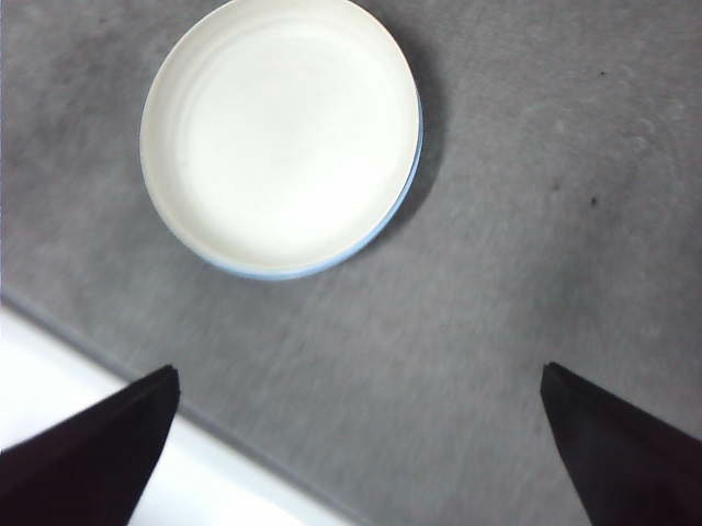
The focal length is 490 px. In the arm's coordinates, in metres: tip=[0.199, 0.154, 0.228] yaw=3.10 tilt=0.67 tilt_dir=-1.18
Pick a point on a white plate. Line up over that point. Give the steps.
White plate: pixel (281, 121)
Spot straight below the gripper: (461, 378)
Offset right in the picture ≈ -0.123 m
Offset up in the picture ≈ 0.187 m
Picture right, in the arm's axes = (cos(yaw), sin(yaw)) = (cos(3.10), sin(3.10)) = (-0.999, 0.042)
Picture up, in the arm's axes = (-sin(yaw), cos(yaw)) = (-0.042, -0.999)
Move = offset right × picture right + offset up × picture up = -0.123 × (-0.999, 0.042) + 0.187 × (-0.042, -0.999) = (0.115, -0.192) m
Target = tip + move = (0.199, 0.154) + (0.115, -0.192) = (0.314, -0.038) m
Length of the move = √(0.115² + (-0.192)²) = 0.224 m
Lined up to begin with (within 0.02 m)? 0.224 ≥ 0.02, so no
